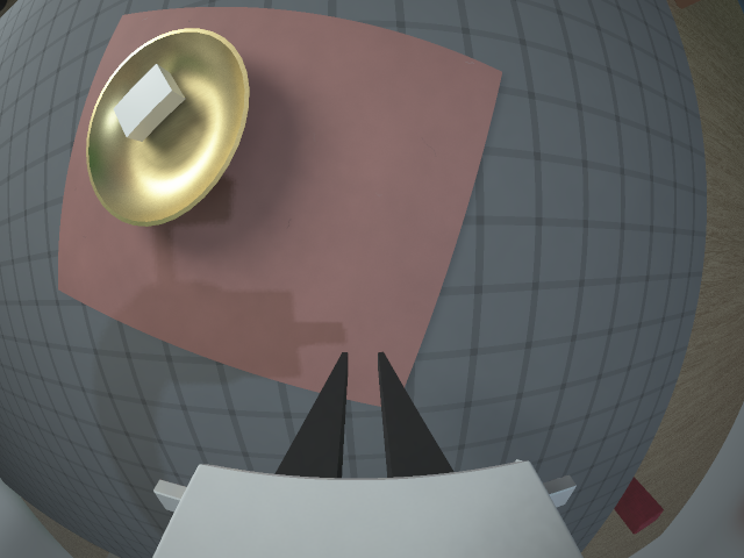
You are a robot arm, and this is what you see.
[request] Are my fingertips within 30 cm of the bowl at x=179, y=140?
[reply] yes
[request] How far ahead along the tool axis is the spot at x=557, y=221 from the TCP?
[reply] approximately 5.2 cm
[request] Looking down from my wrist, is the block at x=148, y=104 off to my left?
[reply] yes
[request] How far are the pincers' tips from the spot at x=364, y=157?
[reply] approximately 12.1 cm
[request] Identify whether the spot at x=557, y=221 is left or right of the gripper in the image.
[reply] right
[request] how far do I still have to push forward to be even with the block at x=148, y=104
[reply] approximately 2.3 cm
